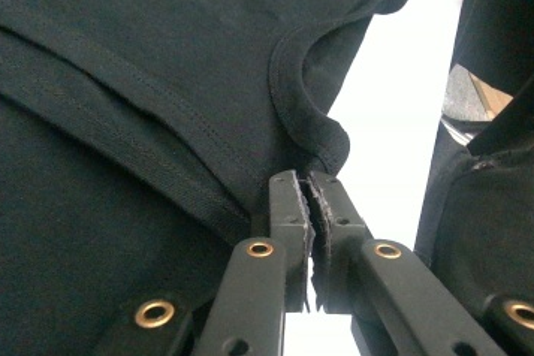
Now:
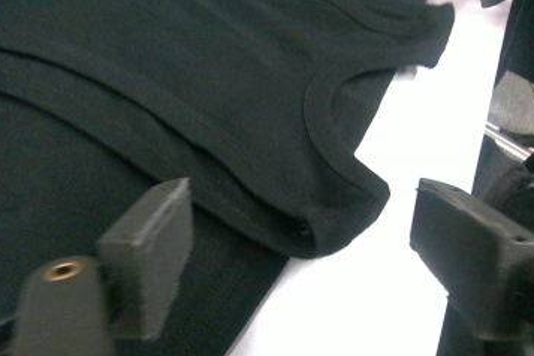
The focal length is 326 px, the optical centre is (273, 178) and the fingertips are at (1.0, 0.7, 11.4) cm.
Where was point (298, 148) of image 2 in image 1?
[262, 116]
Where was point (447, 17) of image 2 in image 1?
out of view
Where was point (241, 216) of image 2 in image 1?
[199, 190]
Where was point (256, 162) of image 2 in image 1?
[216, 131]
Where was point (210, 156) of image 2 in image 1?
[161, 124]
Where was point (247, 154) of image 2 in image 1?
[205, 122]
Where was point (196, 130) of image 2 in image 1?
[145, 95]
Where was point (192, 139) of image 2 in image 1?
[140, 106]
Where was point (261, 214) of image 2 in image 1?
[217, 187]
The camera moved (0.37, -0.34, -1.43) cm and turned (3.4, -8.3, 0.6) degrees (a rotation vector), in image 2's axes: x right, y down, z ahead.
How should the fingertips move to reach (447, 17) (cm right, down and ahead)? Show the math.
Same point in image 1: out of view, so can't triangulate
Depth: about 22.7 cm
Right of the camera: about 12.3 cm
Down from the camera: about -11.4 cm
From the fingertips = (right, down, depth) - fingertips = (12.3, -11.4, 22.7) - (1.0, 0.7, 11.4) = (11.3, -12.1, 11.3) cm
Between the fingers? no
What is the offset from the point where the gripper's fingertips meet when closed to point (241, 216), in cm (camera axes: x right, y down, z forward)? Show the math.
Same point in image 1: (199, 190)
Lens distortion: small
With the camera's turn undone = (199, 190) rotated by (-3.4, 8.3, -0.6) degrees = (247, 210)
Disparity in x = 247 - 241 = 6 px, too small to triangulate
Depth: about 14.2 cm
Right of the camera = (x - centre x) * depth / focal length = (241 - 273) * 14.2 / 326 = -1.4 cm
Down from the camera = (y - centre y) * depth / focal length = (216 - 178) * 14.2 / 326 = 1.7 cm
From the fingertips = (right, down, depth) - fingertips = (-1.4, 1.7, 14.2) - (1.0, 0.7, 11.4) = (-2.4, 1.0, 2.8) cm
Between the fingers? no
